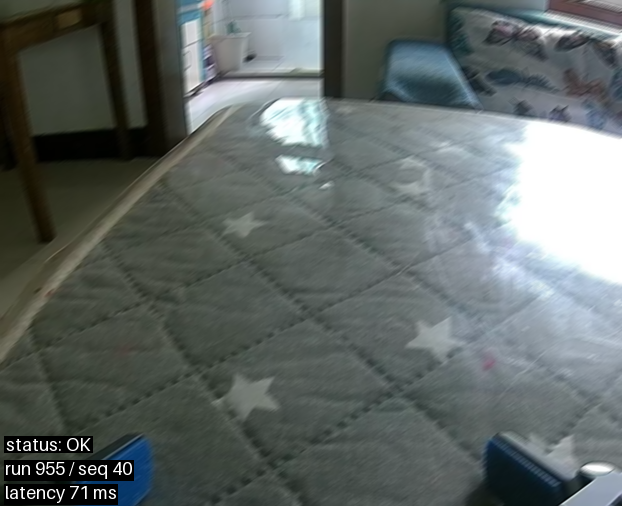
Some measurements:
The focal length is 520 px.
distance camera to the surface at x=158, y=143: 220.1 cm
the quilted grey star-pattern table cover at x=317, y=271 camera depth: 23.8 cm
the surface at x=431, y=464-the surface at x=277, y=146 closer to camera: the surface at x=431, y=464
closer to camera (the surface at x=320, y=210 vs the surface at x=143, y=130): the surface at x=320, y=210
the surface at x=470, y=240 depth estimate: 26.2 cm
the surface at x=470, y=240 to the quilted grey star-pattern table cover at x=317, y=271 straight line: 8.4 cm
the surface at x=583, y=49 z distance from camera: 147.2 cm
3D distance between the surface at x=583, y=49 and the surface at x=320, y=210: 163.1 cm
